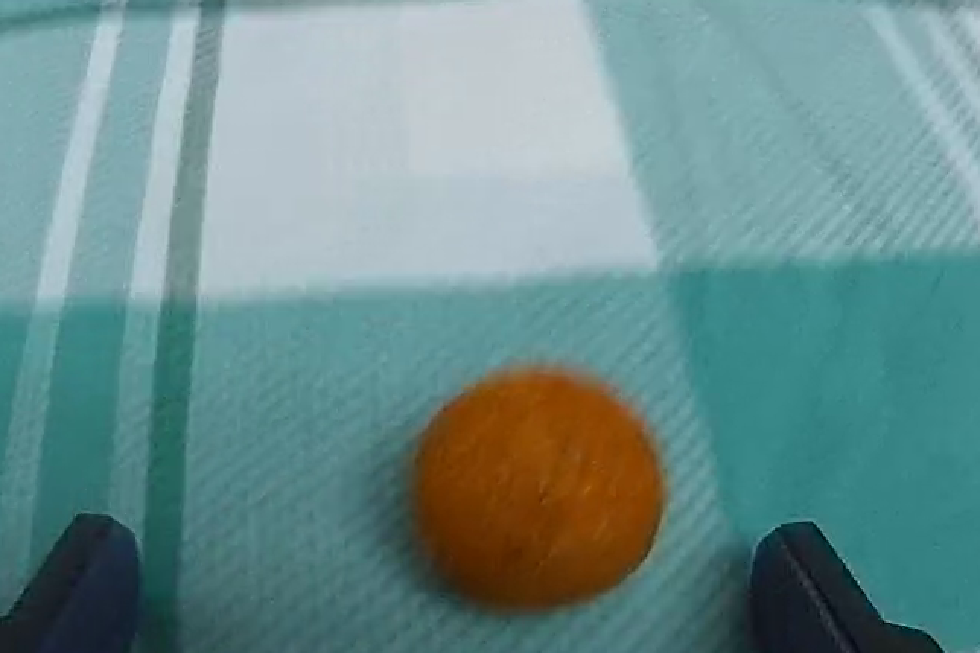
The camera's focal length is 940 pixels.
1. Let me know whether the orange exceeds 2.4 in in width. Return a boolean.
false
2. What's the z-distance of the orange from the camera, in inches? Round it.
4 in
